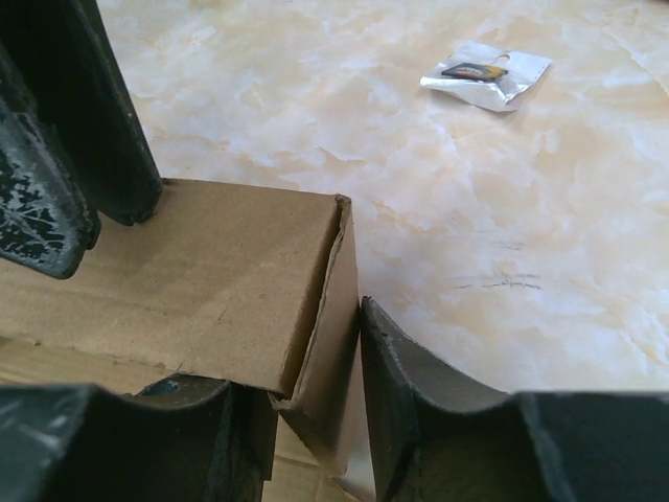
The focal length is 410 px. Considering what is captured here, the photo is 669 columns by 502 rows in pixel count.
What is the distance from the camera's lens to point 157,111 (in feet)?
0.85

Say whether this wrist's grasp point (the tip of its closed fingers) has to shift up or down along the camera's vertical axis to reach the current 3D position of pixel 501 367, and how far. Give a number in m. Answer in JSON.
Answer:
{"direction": "down", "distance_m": 0.024}

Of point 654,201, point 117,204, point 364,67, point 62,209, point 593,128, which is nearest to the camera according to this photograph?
point 62,209

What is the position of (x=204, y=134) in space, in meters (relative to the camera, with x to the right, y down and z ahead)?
(-0.077, -0.071, 0.243)

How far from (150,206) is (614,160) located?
20.9 centimetres

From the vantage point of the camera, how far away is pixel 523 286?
6.89 inches

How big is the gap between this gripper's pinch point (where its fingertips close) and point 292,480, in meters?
0.07

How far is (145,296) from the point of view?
8.9 centimetres

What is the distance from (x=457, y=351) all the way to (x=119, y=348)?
0.417 ft

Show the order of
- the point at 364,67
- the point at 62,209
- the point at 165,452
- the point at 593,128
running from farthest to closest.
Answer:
the point at 364,67 > the point at 593,128 > the point at 62,209 > the point at 165,452

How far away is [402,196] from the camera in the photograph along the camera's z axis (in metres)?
0.20

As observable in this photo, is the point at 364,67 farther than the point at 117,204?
Yes

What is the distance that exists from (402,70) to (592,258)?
15.0 centimetres

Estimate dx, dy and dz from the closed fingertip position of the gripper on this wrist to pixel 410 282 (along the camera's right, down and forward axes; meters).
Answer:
(0.037, -0.008, 0.033)

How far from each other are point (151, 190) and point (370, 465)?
0.12 meters

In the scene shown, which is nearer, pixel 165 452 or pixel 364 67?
pixel 165 452

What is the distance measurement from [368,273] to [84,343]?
0.405 ft

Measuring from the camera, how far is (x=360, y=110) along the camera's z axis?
0.23 metres

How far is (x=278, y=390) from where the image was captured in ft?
0.25

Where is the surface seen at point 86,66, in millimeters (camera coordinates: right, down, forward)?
(-53, -40, 86)

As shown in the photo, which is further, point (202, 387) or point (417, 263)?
point (417, 263)

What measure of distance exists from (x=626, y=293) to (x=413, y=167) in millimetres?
110

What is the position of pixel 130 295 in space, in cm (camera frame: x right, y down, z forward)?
(-4.5, 0.9, 9.0)

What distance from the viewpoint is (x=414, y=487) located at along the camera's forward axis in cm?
6.5

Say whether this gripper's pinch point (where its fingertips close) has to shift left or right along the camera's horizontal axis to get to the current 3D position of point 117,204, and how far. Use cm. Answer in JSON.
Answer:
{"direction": "left", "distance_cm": 4.9}

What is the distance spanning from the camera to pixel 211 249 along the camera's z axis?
96 mm

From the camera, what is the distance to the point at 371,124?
0.23 m
